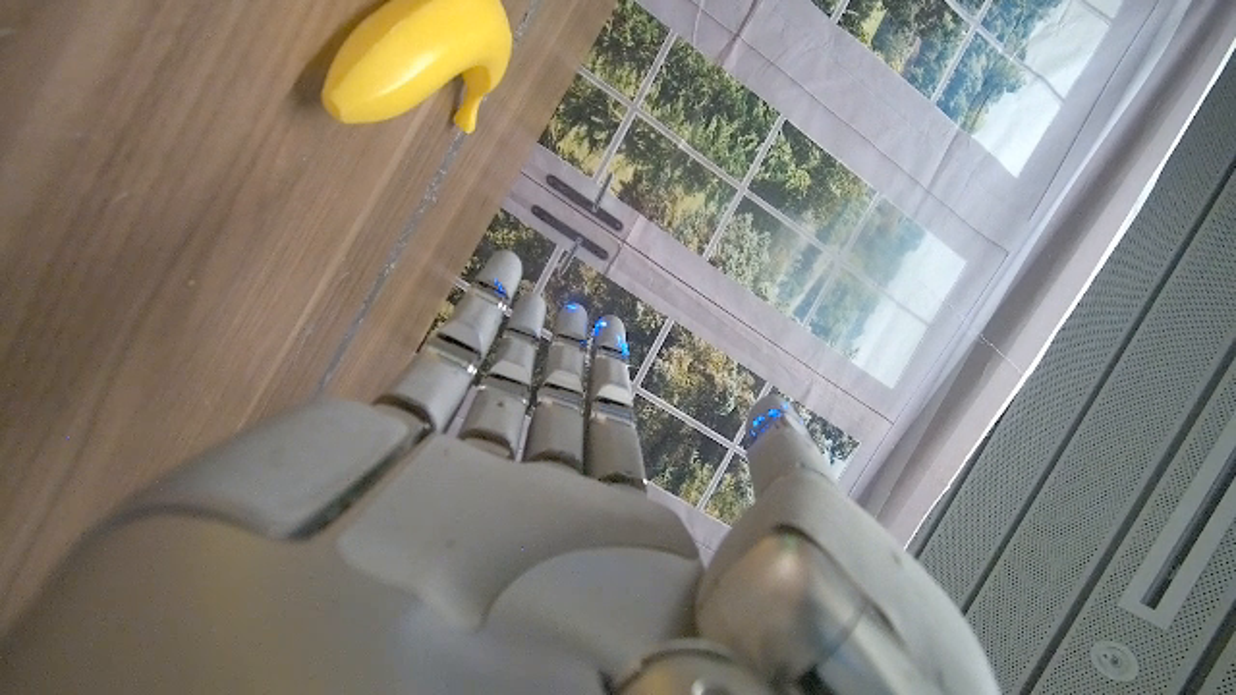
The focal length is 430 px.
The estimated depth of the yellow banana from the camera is 191 mm.
